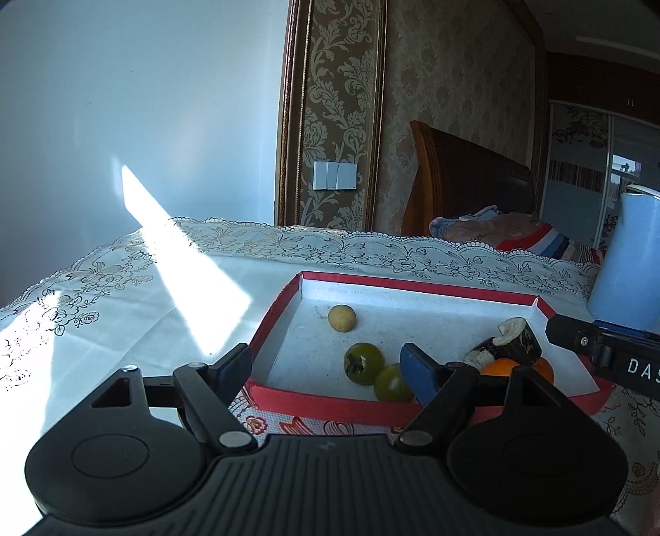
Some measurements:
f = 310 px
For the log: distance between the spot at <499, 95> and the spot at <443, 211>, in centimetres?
123.3 centimetres

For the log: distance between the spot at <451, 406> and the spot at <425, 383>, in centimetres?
4.0 centimetres

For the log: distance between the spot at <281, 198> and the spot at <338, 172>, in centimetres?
22.1 centimetres

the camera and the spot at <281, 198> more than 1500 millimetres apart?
Nope

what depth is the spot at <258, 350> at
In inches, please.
9.3 inches

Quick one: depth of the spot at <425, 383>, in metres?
0.110 metres

